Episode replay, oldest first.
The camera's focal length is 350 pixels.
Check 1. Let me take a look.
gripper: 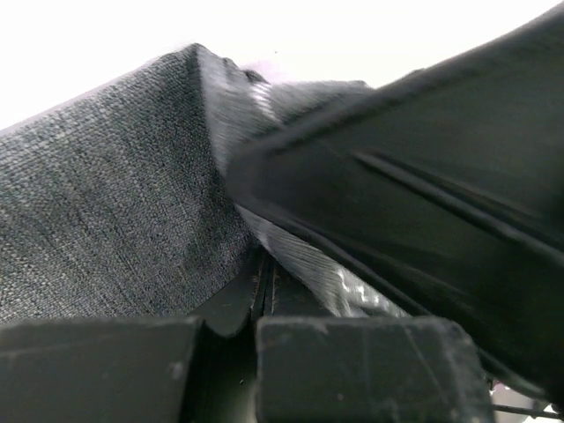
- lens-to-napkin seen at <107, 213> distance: 102 mm
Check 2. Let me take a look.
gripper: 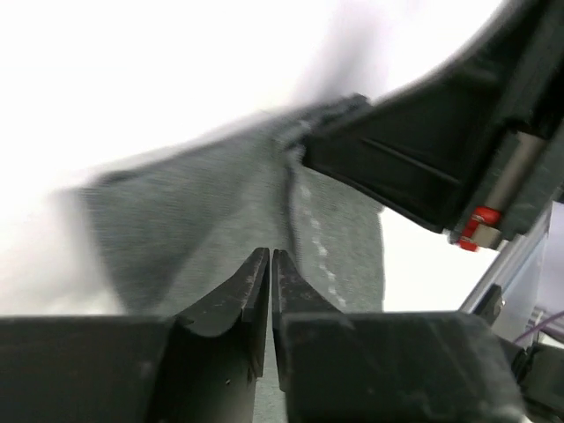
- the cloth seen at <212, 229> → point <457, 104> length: 119 mm
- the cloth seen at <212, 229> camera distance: 167 mm
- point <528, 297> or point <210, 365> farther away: point <528, 297>
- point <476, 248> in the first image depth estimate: 66 mm
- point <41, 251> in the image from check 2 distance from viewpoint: 127 mm
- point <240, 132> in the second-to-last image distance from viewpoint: 96 mm
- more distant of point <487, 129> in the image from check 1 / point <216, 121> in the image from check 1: point <216, 121> in the image from check 1
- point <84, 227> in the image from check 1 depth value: 100 mm
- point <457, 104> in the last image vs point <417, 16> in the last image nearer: point <457, 104> in the last image
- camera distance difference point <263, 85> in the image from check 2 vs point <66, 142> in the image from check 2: 46 mm
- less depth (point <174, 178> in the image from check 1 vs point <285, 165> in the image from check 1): point <285, 165> in the image from check 1
